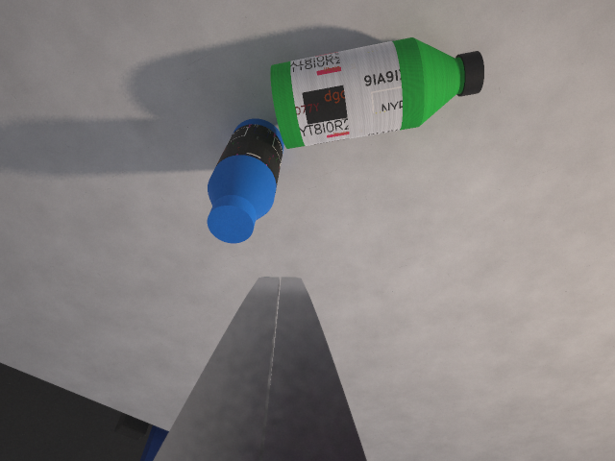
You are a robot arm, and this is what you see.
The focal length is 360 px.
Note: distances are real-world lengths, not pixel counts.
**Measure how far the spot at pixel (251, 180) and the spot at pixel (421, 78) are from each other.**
13.5 centimeters

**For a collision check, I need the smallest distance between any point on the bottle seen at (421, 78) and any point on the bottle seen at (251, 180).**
1.0 centimeters

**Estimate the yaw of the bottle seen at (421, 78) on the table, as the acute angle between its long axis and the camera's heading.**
78°

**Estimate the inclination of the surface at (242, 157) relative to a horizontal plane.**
90°

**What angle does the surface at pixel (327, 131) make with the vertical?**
62°

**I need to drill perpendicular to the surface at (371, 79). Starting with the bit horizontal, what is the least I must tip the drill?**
59°

